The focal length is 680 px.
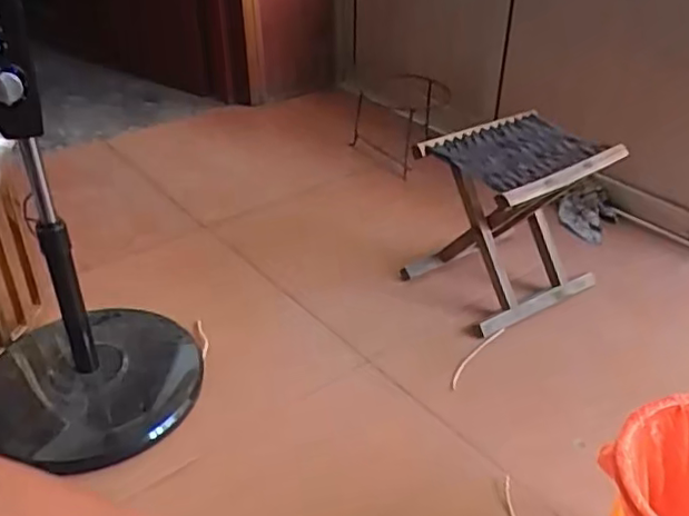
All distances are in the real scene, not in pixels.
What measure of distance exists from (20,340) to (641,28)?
1451mm

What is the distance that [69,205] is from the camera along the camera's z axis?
1541 mm

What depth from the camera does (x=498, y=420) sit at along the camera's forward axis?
108.2cm

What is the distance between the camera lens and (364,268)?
58.09 inches

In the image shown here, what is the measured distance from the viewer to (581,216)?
1.608m

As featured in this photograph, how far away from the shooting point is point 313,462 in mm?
1060

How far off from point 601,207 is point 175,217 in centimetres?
99.9

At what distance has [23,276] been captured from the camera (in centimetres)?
122.2

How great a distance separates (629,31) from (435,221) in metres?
0.628

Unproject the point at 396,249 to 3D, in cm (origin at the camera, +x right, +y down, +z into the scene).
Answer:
(11.6, -1.8, 149.7)

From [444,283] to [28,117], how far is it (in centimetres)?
85.6

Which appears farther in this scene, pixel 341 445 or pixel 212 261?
pixel 212 261

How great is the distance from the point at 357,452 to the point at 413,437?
91 mm

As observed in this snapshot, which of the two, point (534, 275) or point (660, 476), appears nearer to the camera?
point (660, 476)

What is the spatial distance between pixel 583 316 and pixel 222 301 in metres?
0.740

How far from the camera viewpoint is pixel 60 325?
3.943 feet

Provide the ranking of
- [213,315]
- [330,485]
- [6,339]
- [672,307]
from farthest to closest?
[213,315]
[672,307]
[6,339]
[330,485]

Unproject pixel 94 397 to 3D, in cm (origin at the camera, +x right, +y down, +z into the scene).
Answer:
(-40.9, 22.8, 110.8)

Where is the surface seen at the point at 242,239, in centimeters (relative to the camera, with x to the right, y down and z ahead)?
(-23.0, -4.1, 152.0)

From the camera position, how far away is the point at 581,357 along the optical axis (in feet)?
3.899

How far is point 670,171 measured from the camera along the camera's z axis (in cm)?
153.2

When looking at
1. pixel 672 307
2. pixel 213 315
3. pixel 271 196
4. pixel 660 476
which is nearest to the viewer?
pixel 660 476

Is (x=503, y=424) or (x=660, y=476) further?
(x=503, y=424)
